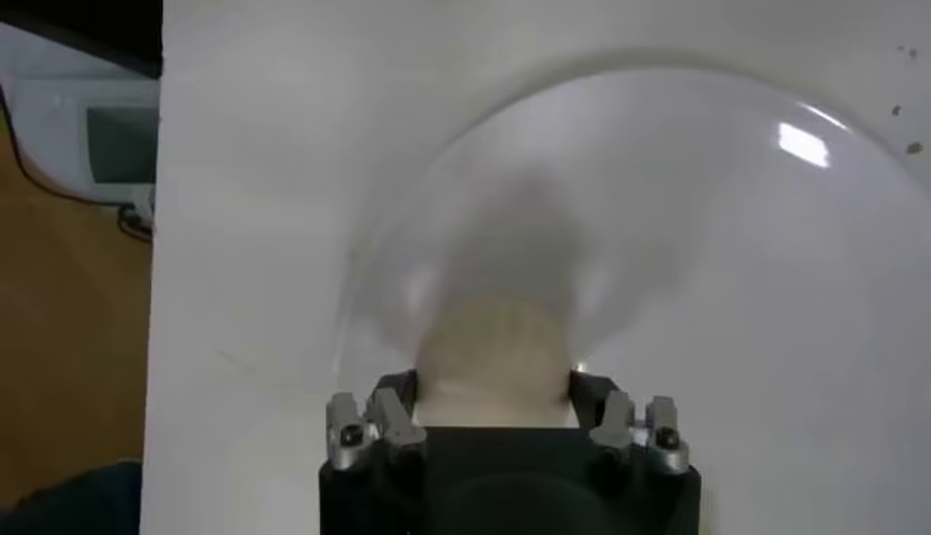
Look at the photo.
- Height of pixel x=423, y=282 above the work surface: 1.8 cm
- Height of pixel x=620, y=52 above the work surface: 0.0 cm
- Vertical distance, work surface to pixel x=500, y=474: 14.3 cm
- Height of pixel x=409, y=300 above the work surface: 1.8 cm
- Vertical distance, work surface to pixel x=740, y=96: 2.7 cm
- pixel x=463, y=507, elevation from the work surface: 15.6 cm
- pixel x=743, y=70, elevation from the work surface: 0.0 cm
